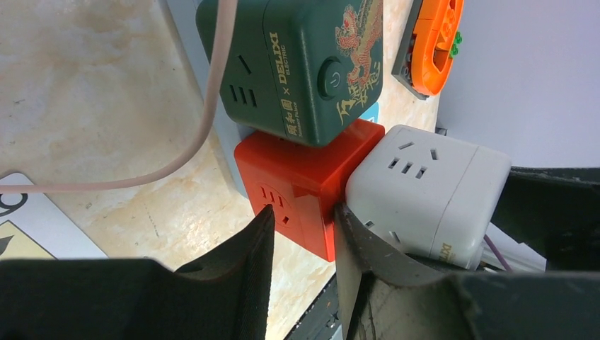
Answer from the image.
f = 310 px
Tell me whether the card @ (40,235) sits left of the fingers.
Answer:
Yep.
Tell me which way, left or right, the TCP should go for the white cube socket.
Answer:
right
